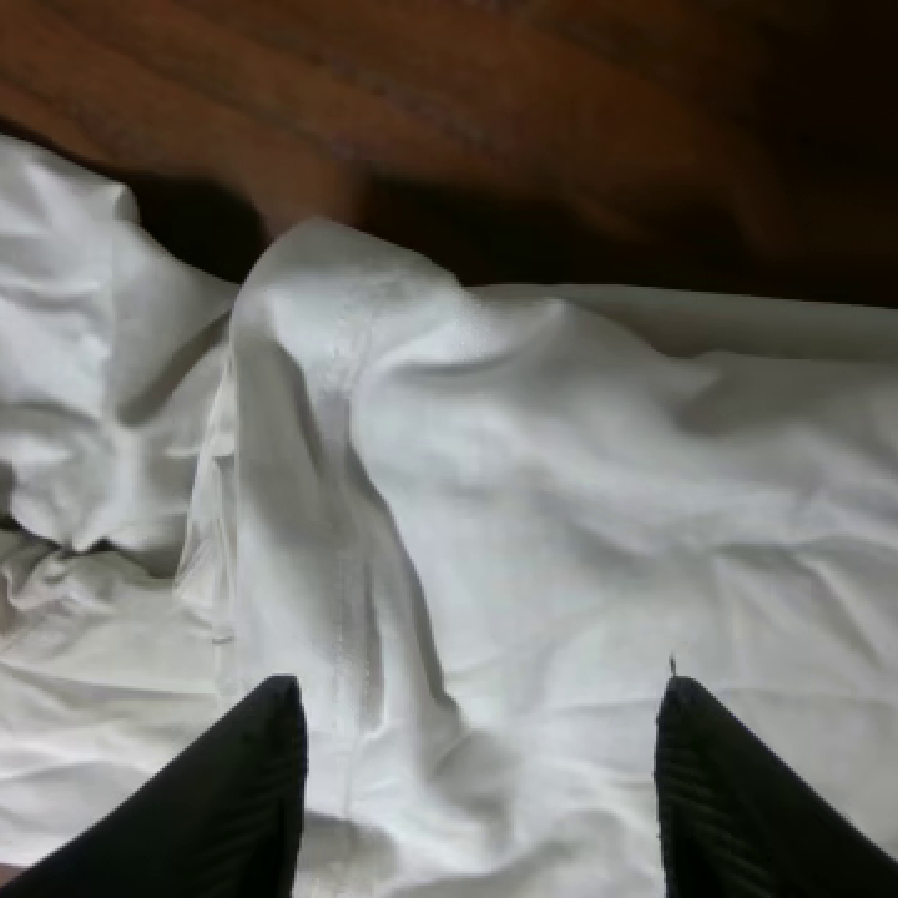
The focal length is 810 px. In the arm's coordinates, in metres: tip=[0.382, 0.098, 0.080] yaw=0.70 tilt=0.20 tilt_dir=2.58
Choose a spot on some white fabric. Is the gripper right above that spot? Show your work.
White fabric: pixel (545, 485)
Going straight down, the gripper lands at: (510, 502)
Gap right in the image: about 0.008 m
Gap up in the image: about 0.011 m
Image right, in the arm's axes = (cos(yaw), sin(yaw)) = (cos(0.70), sin(0.70)) = (0.765, 0.644)
Image up, in the arm's axes = (-sin(yaw), cos(yaw)) = (-0.644, 0.765)
Move = gap right * image right + gap up * image up = 0.008 * (0.765, 0.644) + 0.011 * (-0.644, 0.765) = (-0.001, 0.014) m
Goal = tip + move = (0.382, 0.098) + (-0.001, 0.014) = (0.381, 0.112) m
Distance to move = sqrt((-0.001)^2 + 0.014^2) = 0.014 m
Lined up (within 0.02 m)? 0.014 < 0.02, so yes
